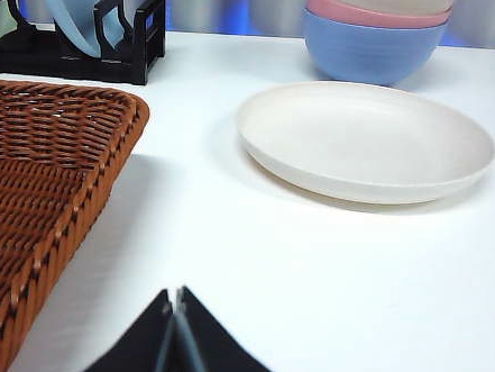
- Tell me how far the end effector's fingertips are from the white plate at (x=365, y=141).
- about 0.368m
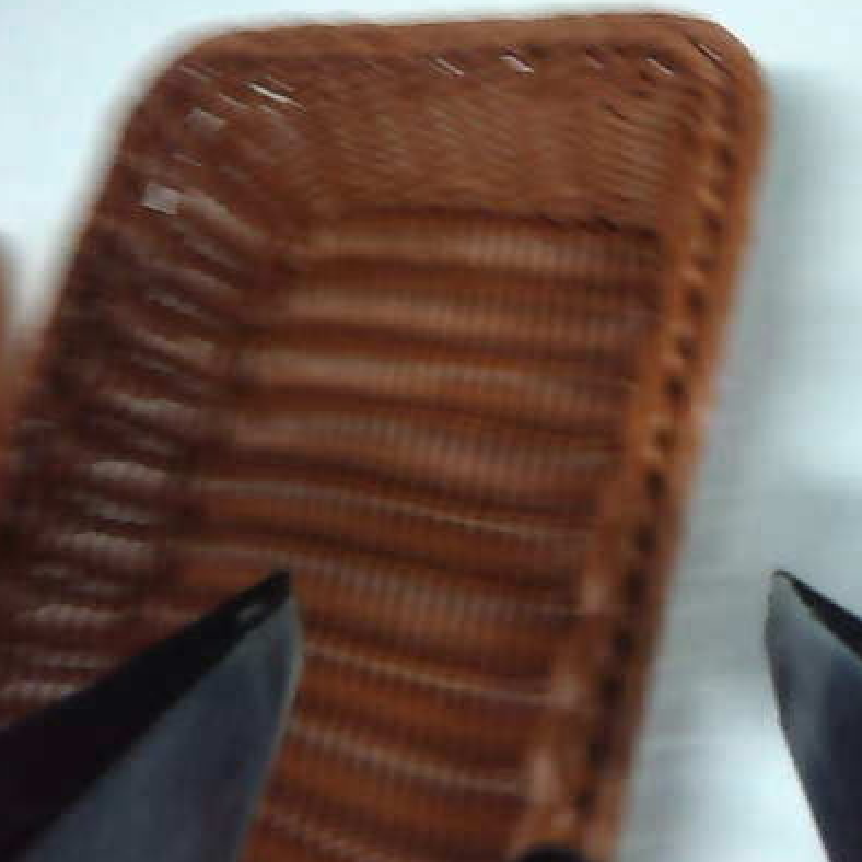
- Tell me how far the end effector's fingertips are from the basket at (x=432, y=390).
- about 0.185m
